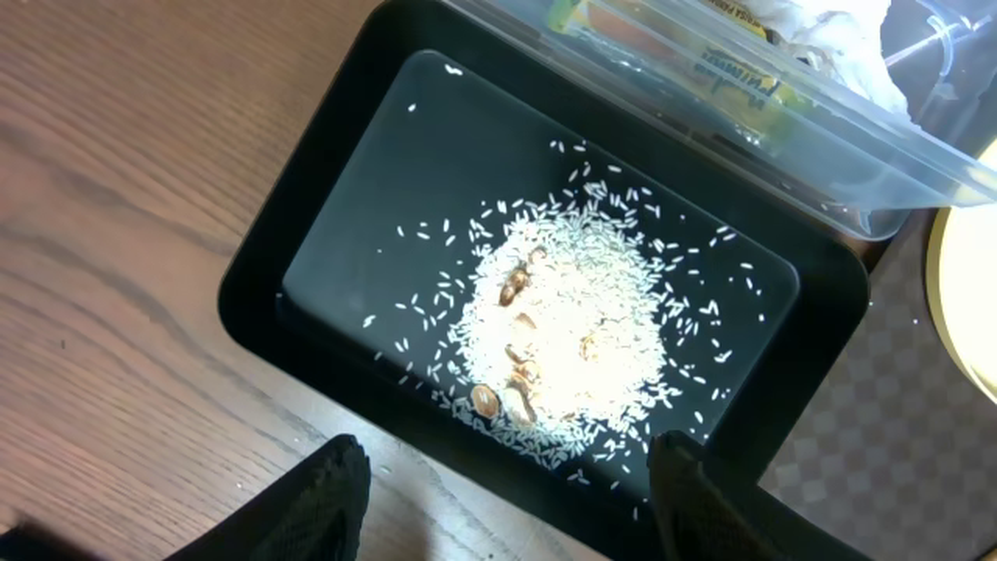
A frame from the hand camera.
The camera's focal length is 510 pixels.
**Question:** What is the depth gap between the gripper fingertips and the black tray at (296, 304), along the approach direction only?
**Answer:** 17.2 cm

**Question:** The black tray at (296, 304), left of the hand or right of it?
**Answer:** Left

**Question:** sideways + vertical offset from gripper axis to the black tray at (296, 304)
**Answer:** Left 11.2 cm / down 6.1 cm

